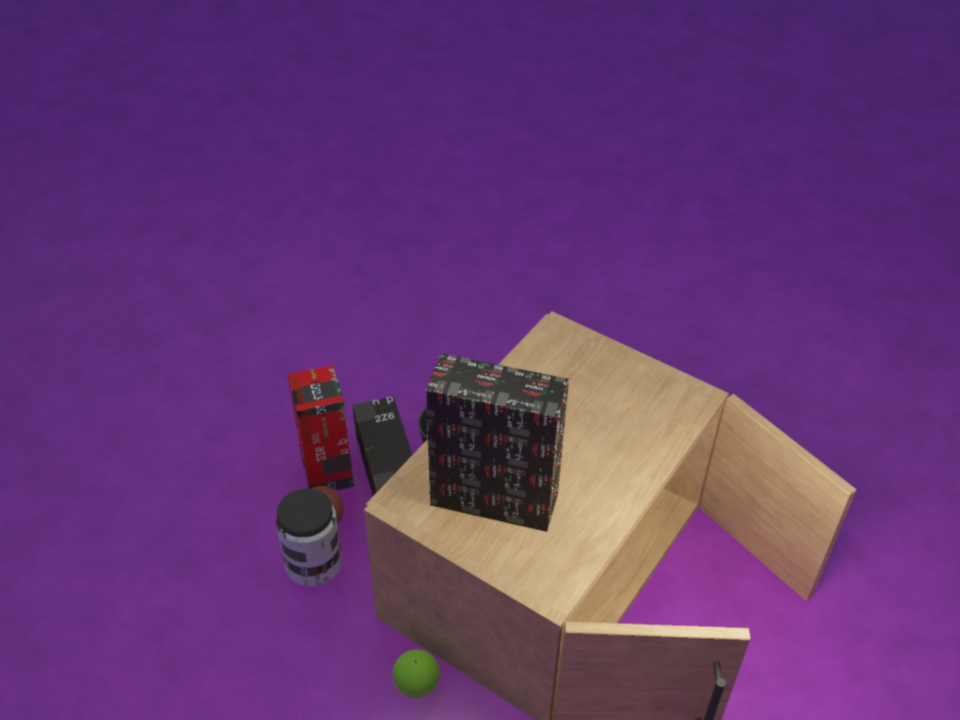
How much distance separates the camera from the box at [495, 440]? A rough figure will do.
1.2 m
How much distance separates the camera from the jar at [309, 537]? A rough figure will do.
1.5 m
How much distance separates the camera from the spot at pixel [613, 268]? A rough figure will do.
2.1 m
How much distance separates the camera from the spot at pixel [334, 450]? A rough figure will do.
1.6 m
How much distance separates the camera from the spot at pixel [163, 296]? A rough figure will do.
2.0 m
